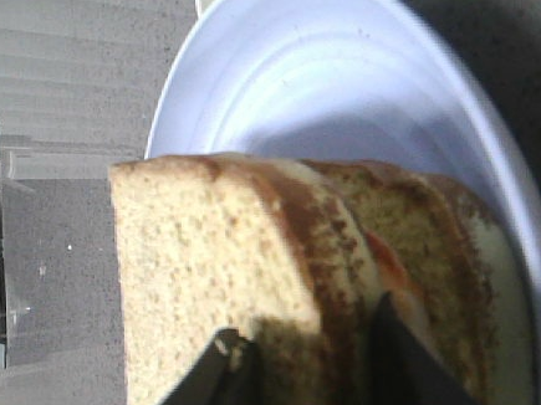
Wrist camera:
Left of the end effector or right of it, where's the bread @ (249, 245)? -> Left
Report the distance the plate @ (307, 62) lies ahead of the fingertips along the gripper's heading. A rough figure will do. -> Around 0.10 m
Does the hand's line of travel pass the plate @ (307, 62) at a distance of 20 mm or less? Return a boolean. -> False
